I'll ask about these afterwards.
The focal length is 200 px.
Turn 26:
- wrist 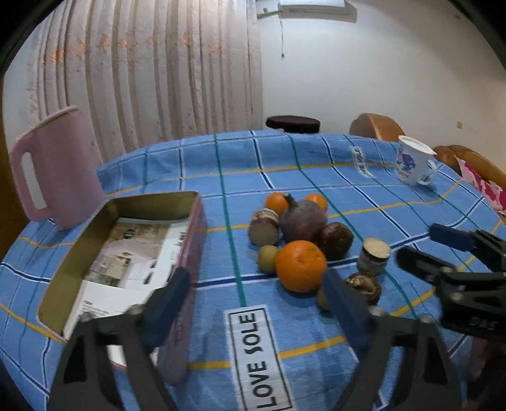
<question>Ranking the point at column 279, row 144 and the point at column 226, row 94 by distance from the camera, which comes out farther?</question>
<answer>Ranking the point at column 279, row 144 and the point at column 226, row 94 by depth, the farther comes out as the point at column 226, row 94.</answer>
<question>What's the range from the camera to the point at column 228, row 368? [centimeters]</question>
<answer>By my estimate, the point at column 228, row 368 is 11.0 centimetres from the camera.</answer>
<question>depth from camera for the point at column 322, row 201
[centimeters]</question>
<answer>The camera is separated from the point at column 322, row 201 by 23.7 centimetres.</answer>
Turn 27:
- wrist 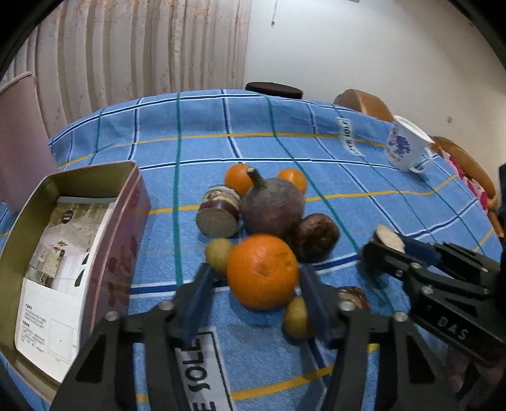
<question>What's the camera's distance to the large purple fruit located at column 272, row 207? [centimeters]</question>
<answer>The z-distance from the camera to the large purple fruit located at column 272, row 207 is 13.5 centimetres.</answer>
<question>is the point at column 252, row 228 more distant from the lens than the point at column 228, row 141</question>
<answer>No</answer>
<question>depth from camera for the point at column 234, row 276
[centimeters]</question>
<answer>The point at column 234, row 276 lies at roughly 10.3 centimetres from the camera.</answer>
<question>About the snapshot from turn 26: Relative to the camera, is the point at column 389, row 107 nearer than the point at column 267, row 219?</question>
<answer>No</answer>
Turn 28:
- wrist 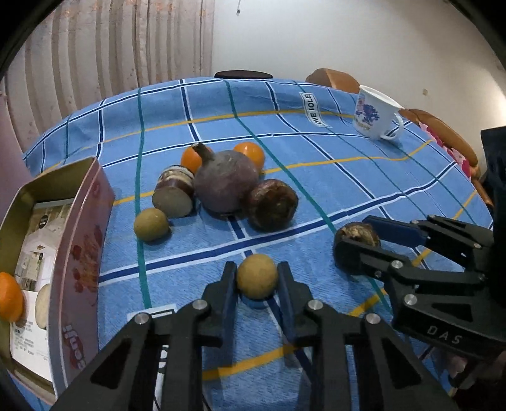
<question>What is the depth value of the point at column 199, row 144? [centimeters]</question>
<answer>The point at column 199, row 144 appears at a camera distance of 12.7 centimetres.</answer>
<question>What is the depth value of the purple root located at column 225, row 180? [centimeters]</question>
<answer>The distance from the camera to the purple root located at column 225, row 180 is 13.1 centimetres.</answer>
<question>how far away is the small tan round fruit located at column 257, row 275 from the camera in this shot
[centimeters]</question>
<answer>The photo places the small tan round fruit located at column 257, row 275 at a depth of 10.6 centimetres.</answer>
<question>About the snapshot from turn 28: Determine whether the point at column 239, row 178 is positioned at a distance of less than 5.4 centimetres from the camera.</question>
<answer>No</answer>
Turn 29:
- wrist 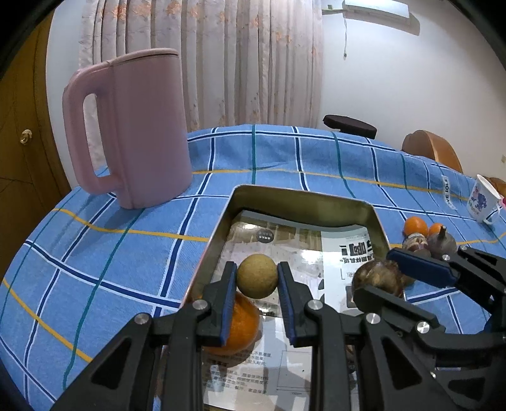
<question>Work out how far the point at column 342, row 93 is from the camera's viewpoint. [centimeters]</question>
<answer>By my estimate, the point at column 342, row 93 is 192.8 centimetres from the camera.</answer>
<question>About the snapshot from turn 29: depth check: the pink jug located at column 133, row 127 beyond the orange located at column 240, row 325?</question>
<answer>Yes</answer>
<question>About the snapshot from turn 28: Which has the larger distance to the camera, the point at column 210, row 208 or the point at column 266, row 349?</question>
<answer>Between the point at column 210, row 208 and the point at column 266, row 349, the object deeper in the scene is the point at column 210, row 208.</answer>
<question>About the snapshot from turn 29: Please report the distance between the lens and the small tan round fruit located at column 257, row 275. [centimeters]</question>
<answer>From where the picture was taken, the small tan round fruit located at column 257, row 275 is about 10.5 centimetres away.</answer>
